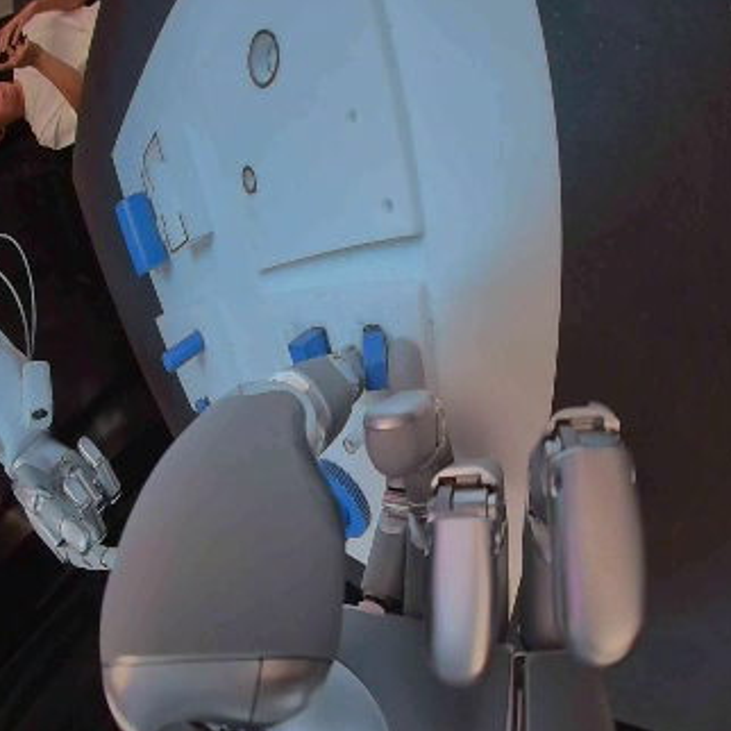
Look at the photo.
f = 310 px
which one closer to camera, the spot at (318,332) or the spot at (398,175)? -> The spot at (398,175)
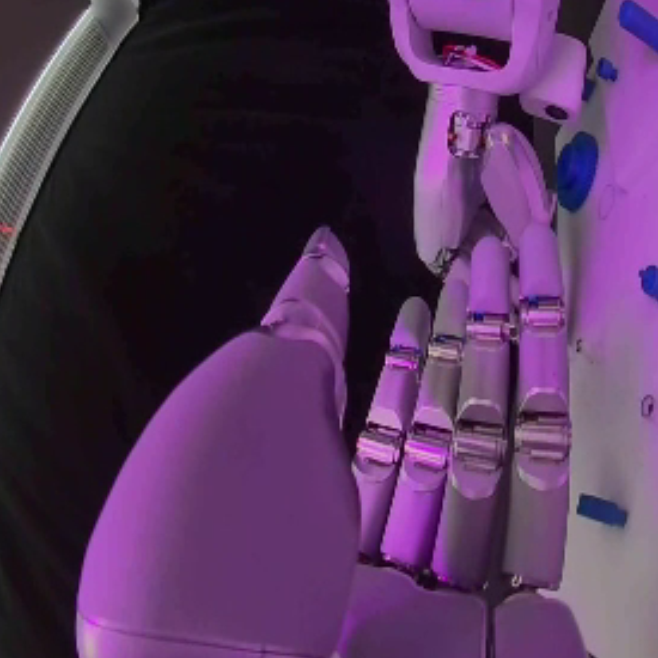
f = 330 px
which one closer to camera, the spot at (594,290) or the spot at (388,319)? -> The spot at (594,290)
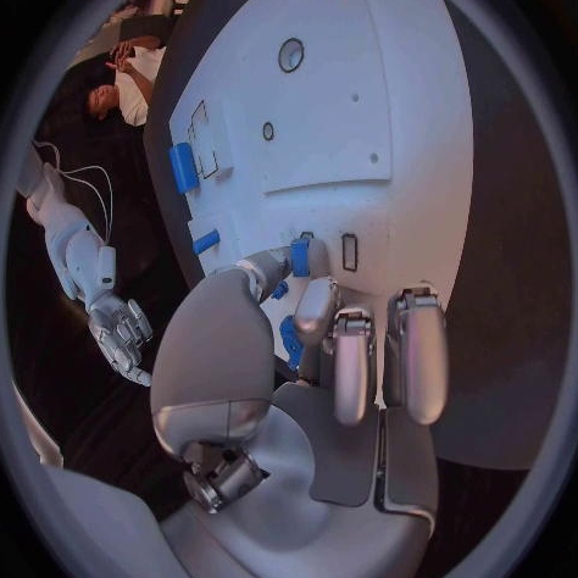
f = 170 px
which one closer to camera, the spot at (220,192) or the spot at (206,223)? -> The spot at (220,192)
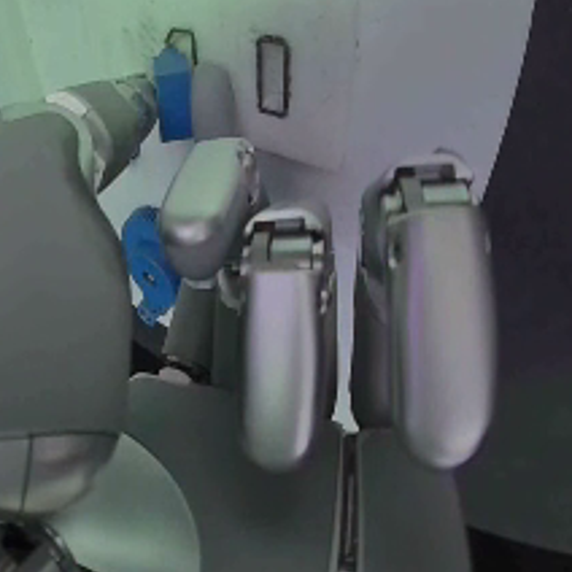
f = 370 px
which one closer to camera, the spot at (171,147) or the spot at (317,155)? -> The spot at (317,155)
